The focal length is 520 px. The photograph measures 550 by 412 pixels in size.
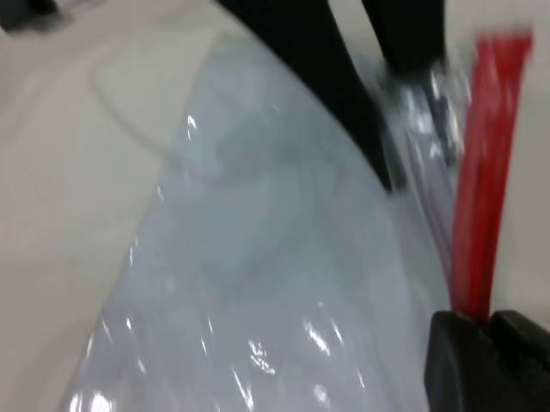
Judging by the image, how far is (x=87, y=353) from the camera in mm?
266

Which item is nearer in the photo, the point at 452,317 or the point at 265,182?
the point at 452,317

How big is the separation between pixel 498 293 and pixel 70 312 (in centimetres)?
20.8

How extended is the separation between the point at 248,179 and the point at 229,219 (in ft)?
0.07

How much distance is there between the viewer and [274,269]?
25.3cm

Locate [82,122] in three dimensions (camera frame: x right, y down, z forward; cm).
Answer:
(-10.8, -5.1, 30.3)

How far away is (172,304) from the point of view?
0.855ft

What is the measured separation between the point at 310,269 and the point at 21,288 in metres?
0.16

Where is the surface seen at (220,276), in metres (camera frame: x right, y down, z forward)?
(-0.025, 0.033, 0.258)

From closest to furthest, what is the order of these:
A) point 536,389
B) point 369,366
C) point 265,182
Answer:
point 536,389 → point 369,366 → point 265,182

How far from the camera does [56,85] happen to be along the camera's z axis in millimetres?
314

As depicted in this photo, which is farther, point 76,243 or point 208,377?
point 76,243

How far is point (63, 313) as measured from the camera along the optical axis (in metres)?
0.28

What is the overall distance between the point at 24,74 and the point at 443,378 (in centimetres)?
30.5

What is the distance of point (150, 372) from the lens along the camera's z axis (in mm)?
255

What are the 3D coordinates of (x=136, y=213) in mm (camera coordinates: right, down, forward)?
(-71, 2, 279)

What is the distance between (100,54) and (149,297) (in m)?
0.15

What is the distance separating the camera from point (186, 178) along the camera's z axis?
0.28 meters

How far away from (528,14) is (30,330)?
0.30m

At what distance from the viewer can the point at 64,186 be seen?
0.29 metres

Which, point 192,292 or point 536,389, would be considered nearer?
point 536,389

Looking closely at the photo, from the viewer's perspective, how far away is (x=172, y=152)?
0.928 feet

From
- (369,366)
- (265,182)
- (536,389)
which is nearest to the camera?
(536,389)
